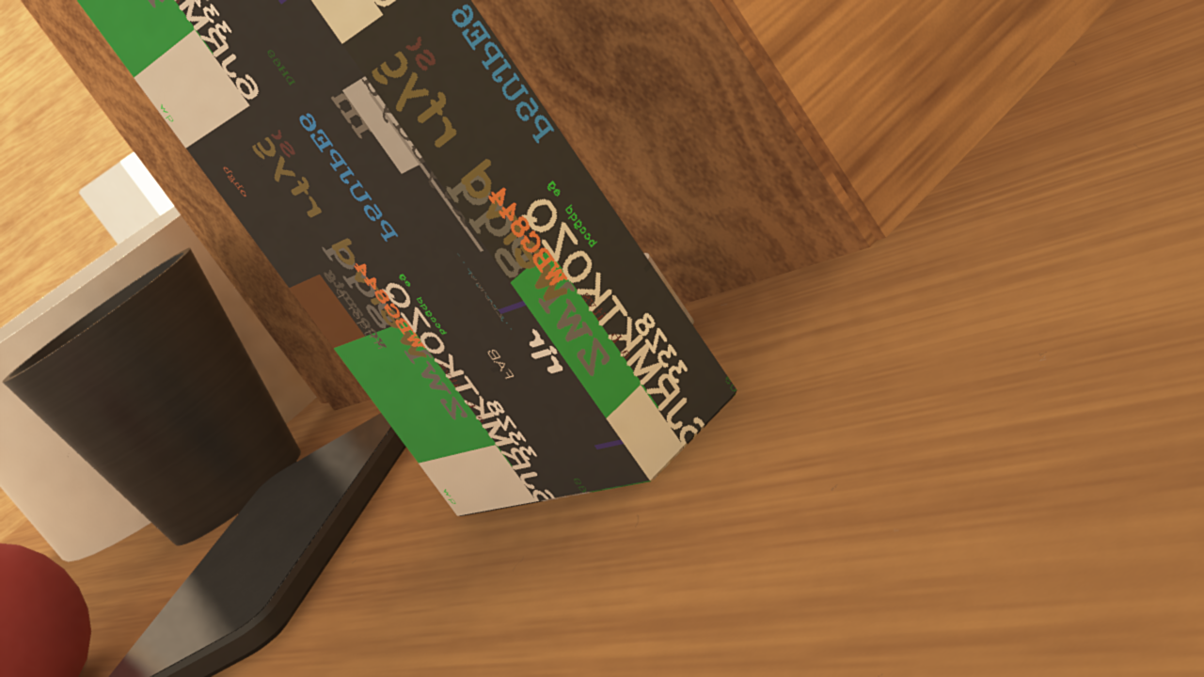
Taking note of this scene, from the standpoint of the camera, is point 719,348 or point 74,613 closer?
point 719,348

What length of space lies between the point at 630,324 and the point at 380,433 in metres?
0.195

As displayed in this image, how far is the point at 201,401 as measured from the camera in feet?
2.156

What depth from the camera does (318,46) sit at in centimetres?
39.7

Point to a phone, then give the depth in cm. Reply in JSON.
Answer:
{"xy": [266, 558], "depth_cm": 54.1}

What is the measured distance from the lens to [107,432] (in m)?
0.653

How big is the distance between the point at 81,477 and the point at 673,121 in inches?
14.51

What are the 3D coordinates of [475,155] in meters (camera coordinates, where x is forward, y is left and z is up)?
(0.405, 0.028, 0.040)

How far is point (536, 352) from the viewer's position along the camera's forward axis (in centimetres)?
41.5

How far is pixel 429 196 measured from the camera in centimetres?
40.4

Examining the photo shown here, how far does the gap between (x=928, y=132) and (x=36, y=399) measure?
340mm

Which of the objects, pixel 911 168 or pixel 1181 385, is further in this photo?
pixel 911 168

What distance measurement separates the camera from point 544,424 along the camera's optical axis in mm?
431

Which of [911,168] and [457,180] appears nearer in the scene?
[457,180]

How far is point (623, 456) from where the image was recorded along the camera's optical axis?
418mm

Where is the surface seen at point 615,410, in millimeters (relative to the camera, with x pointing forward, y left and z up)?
(415, -3, -16)

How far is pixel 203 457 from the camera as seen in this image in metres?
0.659

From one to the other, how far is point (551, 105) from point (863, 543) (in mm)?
236
